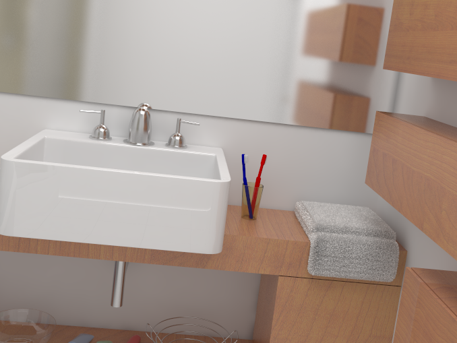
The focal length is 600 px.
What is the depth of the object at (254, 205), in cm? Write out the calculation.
Edges: (253, 182), (247, 219)
Actual size ≈ 13.3 cm
Size in the image = √((253 − 247)² + (219 − 182)²) = 37 px
Distance = focal length × actual size ÷ size in the image = 600 × 13.3 ÷ 37 = 215.7 cm
